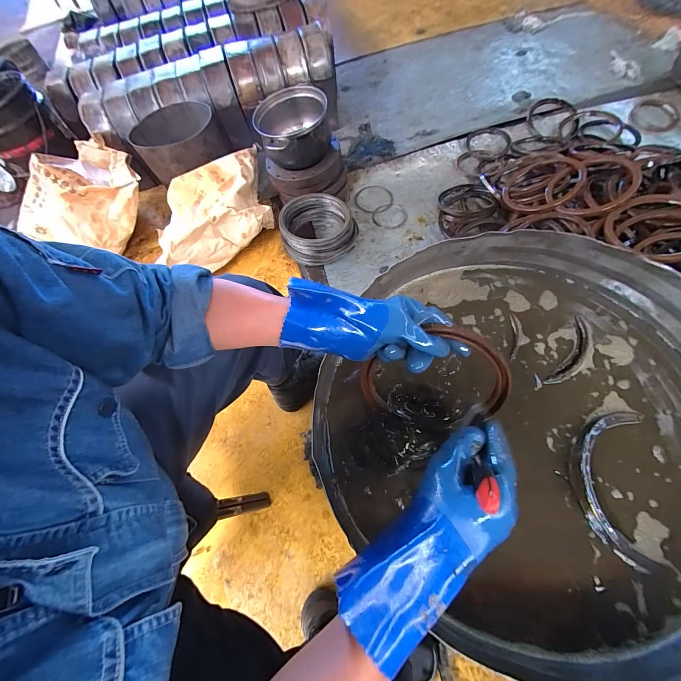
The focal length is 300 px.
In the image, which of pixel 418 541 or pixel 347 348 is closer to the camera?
pixel 418 541

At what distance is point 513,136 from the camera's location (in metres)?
1.109

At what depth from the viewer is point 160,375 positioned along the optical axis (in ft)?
1.304

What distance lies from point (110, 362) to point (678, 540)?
2.212 ft

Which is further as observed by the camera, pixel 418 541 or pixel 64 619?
pixel 418 541

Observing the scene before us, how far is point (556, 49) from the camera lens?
145.2 centimetres

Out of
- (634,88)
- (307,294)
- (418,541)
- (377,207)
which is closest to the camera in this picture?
(418,541)

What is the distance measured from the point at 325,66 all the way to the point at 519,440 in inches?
55.37

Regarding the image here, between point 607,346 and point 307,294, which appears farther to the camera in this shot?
point 607,346

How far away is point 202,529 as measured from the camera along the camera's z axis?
52.5 cm

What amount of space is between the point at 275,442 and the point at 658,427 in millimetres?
720

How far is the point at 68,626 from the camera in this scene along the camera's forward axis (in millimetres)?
175

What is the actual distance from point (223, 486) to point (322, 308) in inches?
24.62

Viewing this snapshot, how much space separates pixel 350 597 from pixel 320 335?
0.241 meters

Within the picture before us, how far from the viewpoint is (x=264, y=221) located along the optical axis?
993 mm

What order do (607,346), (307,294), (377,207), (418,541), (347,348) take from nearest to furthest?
(418,541) < (307,294) < (347,348) < (607,346) < (377,207)

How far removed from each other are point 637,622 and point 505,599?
0.139 meters

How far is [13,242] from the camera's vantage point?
210 millimetres

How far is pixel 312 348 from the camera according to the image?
0.368 metres

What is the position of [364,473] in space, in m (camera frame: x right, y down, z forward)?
(0.036, 0.194, 0.443)

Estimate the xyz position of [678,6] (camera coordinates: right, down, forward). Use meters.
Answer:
(1.781, -1.760, 1.600)

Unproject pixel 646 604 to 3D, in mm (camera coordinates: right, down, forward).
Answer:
(356, 307, 353)

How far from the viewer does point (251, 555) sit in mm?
676
